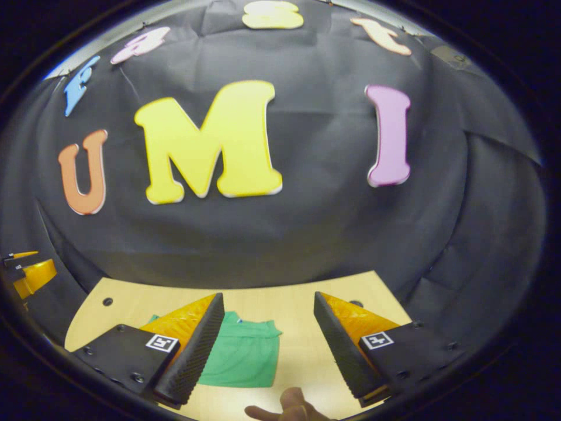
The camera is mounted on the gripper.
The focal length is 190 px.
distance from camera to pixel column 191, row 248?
47.7 centimetres
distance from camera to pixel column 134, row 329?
5.2 centimetres
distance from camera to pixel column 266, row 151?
40.7 centimetres
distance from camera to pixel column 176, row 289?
53.9 centimetres
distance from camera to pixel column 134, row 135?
35.2 centimetres
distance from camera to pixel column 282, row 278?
56.7 centimetres
